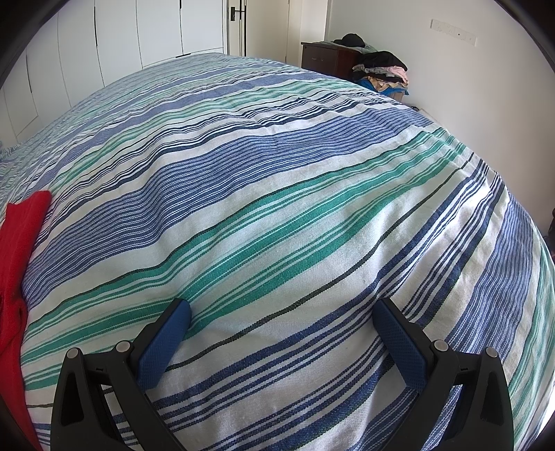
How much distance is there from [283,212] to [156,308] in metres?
0.082

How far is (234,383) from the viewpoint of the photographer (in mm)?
65

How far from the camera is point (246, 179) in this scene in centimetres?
13.1

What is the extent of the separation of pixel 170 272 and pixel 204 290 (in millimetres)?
22

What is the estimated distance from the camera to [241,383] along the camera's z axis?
0.214 ft

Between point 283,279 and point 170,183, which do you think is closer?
point 283,279

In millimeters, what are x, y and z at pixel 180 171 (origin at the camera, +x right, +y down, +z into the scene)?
(-70, -47, 134)

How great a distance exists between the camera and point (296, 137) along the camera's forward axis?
0.537ft

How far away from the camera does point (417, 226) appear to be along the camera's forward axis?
4.34 inches

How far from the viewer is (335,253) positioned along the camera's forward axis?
0.101 m

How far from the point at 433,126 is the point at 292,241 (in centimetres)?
29.4

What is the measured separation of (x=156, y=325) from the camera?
0.068m

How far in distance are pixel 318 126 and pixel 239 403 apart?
0.211 metres

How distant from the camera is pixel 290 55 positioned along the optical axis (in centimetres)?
204.1

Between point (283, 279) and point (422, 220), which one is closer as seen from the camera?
point (283, 279)

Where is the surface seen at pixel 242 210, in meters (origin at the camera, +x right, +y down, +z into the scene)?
(-0.020, -0.015, 0.116)

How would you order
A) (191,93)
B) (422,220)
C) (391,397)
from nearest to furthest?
(391,397) → (422,220) → (191,93)

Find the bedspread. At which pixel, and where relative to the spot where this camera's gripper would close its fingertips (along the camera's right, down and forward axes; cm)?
(278, 194), offset (-0.2, -6.2, -0.6)

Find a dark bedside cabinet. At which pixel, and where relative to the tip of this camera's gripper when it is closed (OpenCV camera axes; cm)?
[326,59], offset (32.7, -128.4, 94.4)
